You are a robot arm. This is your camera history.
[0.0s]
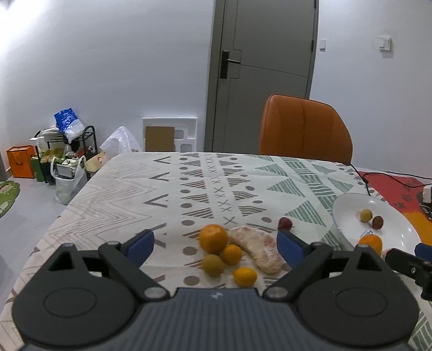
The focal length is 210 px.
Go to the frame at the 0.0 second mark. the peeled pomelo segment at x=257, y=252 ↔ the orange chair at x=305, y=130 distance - 0.73 meters
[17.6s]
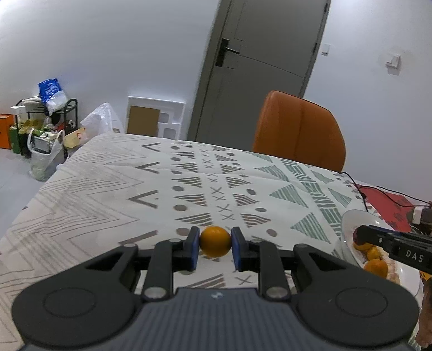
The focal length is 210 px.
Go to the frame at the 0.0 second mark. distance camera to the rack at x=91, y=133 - 1.58 meters
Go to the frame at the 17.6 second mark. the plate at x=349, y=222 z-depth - 0.31 meters
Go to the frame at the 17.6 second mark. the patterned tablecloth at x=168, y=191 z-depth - 0.31 meters
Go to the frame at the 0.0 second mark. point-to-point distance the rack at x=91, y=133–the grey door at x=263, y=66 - 1.58 meters
